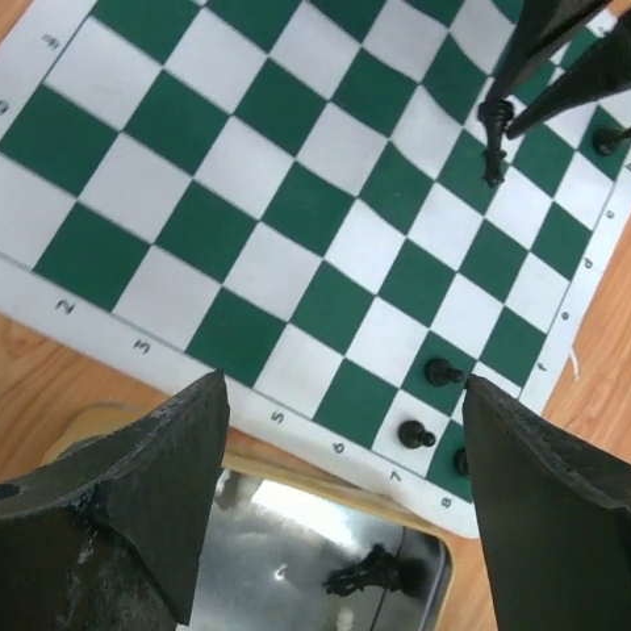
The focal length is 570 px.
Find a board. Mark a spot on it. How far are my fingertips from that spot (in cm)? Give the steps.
Where the fingertips would meet: pixel (345, 388), depth ≈ 14.9 cm
Board: pixel (191, 187), depth ≈ 27.0 cm
Forward = object depth - fingertip depth = 27.0 - 14.9 = 12.1 cm
Right of the fingertips ≈ -7.4 cm
Down from the fingertips ≈ -8.1 cm
Distance = √(forward² + right² + down²) = √(12.1² + (-7.4)² + (-8.1)²) = 16.3 cm
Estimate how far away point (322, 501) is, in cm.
29.2
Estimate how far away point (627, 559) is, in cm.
6.3
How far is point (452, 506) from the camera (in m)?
0.32
